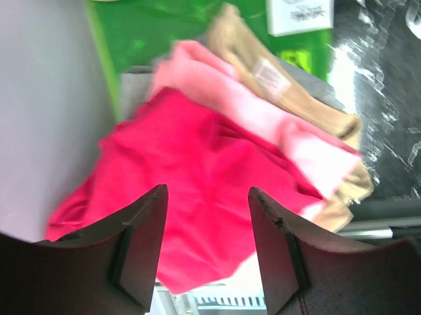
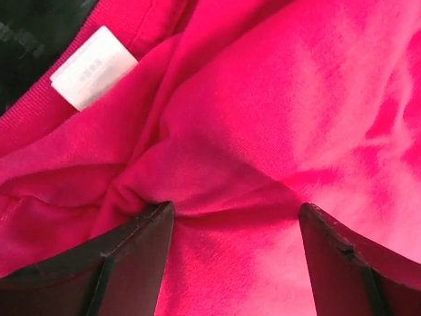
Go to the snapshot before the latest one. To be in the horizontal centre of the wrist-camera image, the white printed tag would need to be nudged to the left.
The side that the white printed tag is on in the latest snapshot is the left.
